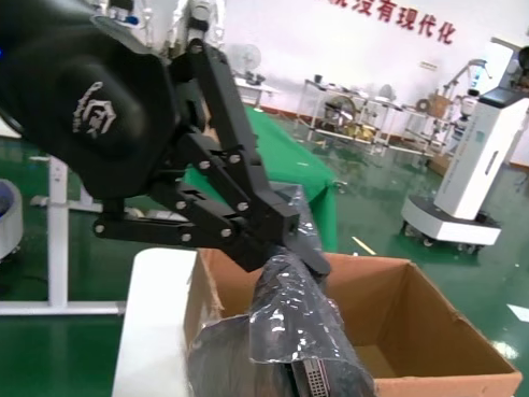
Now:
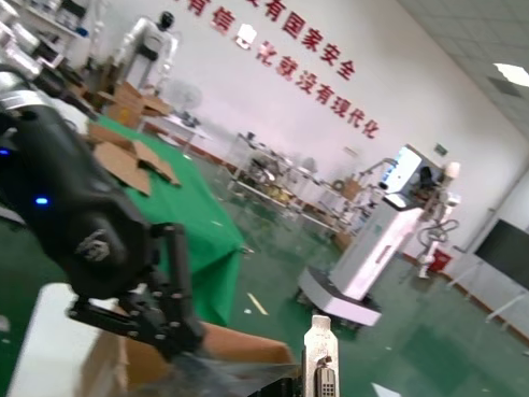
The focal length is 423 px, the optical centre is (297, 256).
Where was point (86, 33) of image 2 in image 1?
[137, 21]
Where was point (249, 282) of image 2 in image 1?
[351, 227]
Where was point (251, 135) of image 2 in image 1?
[318, 77]
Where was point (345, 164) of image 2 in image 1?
[425, 81]
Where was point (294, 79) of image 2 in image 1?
[349, 3]
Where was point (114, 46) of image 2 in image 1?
[166, 28]
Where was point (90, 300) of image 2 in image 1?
[125, 204]
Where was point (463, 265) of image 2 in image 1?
out of view
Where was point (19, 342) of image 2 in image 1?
hidden
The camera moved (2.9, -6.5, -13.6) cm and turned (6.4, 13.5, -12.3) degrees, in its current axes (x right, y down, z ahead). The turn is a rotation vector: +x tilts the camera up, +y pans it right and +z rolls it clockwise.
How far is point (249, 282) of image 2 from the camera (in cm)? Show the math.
Match in image 1: (351, 227)
Lens distortion: small
With the camera's turn undone = (351, 227) rotated by (-6.4, -13.5, 12.3) degrees = (251, 276)
Disparity in y = 276 - 282 = -6 px, too small to triangulate
Depth by eye ≈ 339.3 cm
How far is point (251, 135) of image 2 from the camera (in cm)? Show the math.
Match in image 1: (318, 77)
Lens distortion: small
With the camera's turn undone = (318, 77) rotated by (-6.4, -13.5, 12.3) degrees = (251, 127)
Disparity in y = 127 - 135 = -8 px, too small to triangulate
Depth by eye ≈ 607.4 cm
